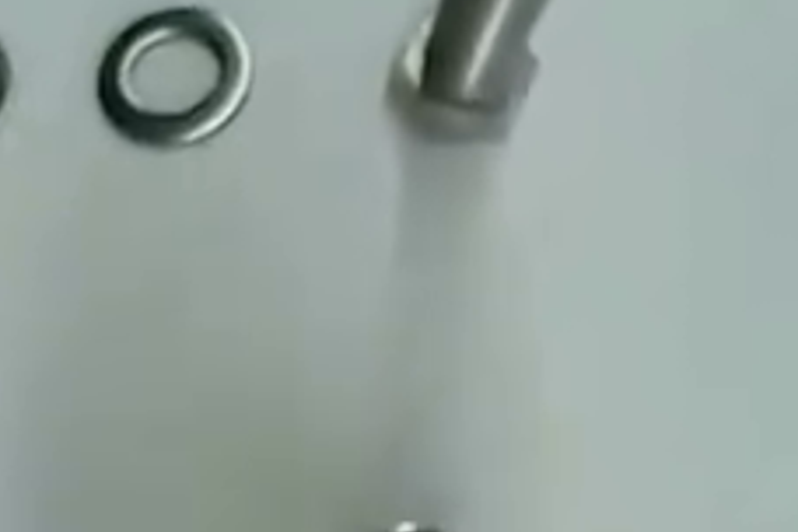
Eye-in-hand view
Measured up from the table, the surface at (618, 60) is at 0 inches.
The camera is 6 inches above the table.
